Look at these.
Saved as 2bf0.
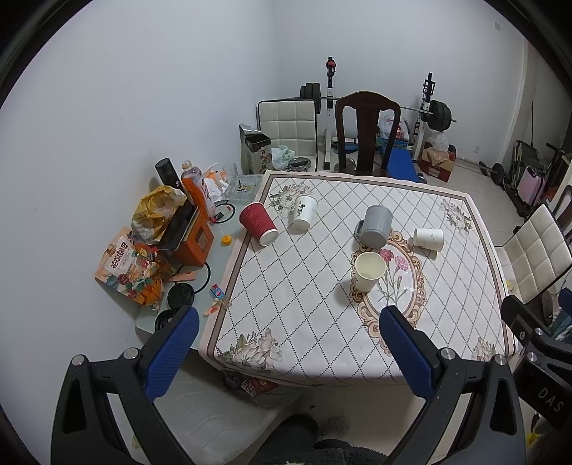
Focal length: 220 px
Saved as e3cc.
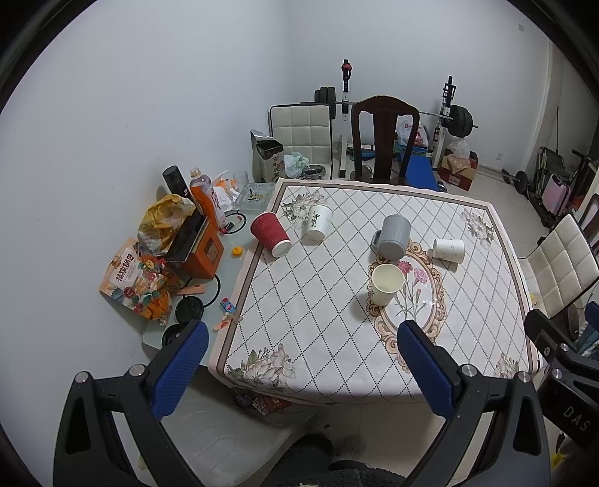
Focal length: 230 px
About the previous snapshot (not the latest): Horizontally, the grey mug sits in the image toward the right.
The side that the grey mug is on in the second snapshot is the right.
